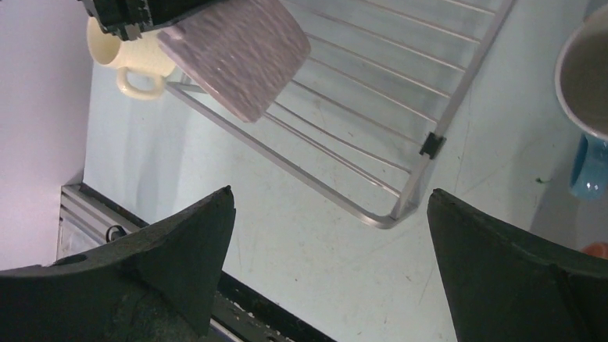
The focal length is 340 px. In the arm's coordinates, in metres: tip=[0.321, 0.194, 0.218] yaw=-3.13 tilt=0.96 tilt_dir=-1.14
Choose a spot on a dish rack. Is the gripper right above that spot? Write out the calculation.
Dish rack: at (401, 26)
Spot straight below the gripper: (418, 170)
Error right in the picture: about -0.037 m
Error up in the picture: about 0.139 m
Picture right, in the arm's axes = (cos(yaw), sin(yaw)) = (cos(-3.13), sin(-3.13)) = (-1.000, -0.012)
Picture up, in the arm's axes = (-sin(yaw), cos(yaw)) = (0.012, -1.000)
Move = error right * picture right + error up * picture up = -0.037 * (-1.000, -0.012) + 0.139 * (0.012, -1.000) = (0.039, -0.139) m
Goal = tip + move = (0.321, 0.194) + (0.039, -0.139) = (0.360, 0.055) m
Distance to move = sqrt(0.039^2 + (-0.139)^2) = 0.144 m
Lined up (within 0.02 m)? 0.144 >= 0.02, so no
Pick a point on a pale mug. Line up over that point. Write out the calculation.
Pale mug: at (137, 57)
Spot straight below the gripper: (418, 170)
Error right in the picture: about -0.382 m
Error up in the picture: about 0.136 m
Picture right, in the arm's axes = (cos(yaw), sin(yaw)) = (cos(-3.13), sin(-3.13)) = (-1.000, -0.012)
Picture up, in the arm's axes = (-sin(yaw), cos(yaw)) = (0.012, -1.000)
Move = error right * picture right + error up * picture up = -0.382 * (-1.000, -0.012) + 0.136 * (0.012, -1.000) = (0.384, -0.131) m
Goal = tip + move = (0.321, 0.194) + (0.384, -0.131) = (0.705, 0.063) m
Distance to move = sqrt(0.384^2 + (-0.131)^2) = 0.406 m
Already lined up (within 0.02 m)? 0.406 >= 0.02, so no
